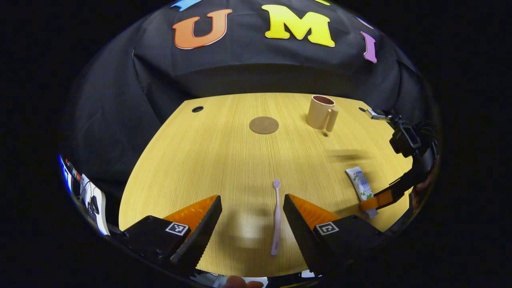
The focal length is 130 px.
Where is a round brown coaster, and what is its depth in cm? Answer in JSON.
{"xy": [264, 125], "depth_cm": 40.9}
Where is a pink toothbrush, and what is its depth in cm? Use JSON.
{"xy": [277, 217], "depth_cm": 19.1}
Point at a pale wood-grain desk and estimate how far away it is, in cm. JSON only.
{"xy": [223, 159], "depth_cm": 30.4}
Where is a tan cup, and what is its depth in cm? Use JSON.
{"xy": [319, 113], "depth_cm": 34.4}
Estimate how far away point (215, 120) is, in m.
0.443
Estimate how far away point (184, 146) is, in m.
0.342
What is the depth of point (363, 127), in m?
0.401
